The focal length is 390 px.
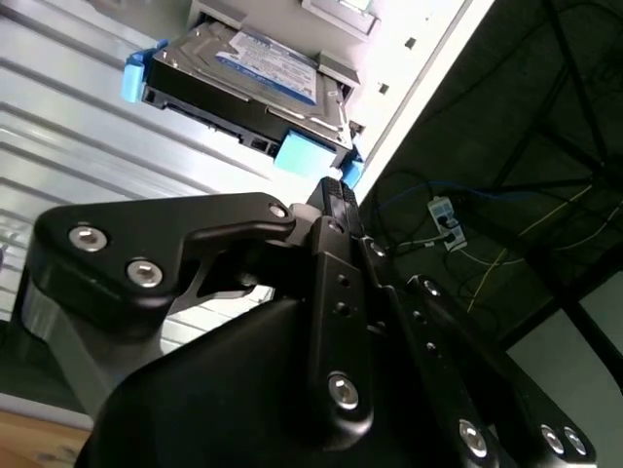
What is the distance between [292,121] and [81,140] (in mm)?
266

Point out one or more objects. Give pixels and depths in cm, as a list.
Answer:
- disk [264, 72]: 21.7 cm

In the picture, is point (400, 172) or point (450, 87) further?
point (400, 172)

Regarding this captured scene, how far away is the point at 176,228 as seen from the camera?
8.6cm

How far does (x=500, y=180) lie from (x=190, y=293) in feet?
4.495

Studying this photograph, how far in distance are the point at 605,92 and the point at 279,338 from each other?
1440mm

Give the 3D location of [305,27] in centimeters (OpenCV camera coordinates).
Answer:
(-0.4, -15.5, 29.1)

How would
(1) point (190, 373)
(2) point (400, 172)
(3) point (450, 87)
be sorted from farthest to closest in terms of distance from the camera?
1. (2) point (400, 172)
2. (3) point (450, 87)
3. (1) point (190, 373)

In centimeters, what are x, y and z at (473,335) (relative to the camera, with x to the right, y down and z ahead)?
(4.5, 2.9, 10.6)

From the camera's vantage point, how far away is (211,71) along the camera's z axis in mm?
181

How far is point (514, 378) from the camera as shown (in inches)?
3.74

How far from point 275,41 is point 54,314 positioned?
0.891ft

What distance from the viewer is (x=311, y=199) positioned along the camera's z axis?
0.531ft

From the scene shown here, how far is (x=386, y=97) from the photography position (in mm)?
330

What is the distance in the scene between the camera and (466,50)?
107.5 centimetres

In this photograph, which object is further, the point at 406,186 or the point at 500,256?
the point at 500,256

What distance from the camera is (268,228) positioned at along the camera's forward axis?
11.1 centimetres

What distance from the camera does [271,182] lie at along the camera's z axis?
378mm
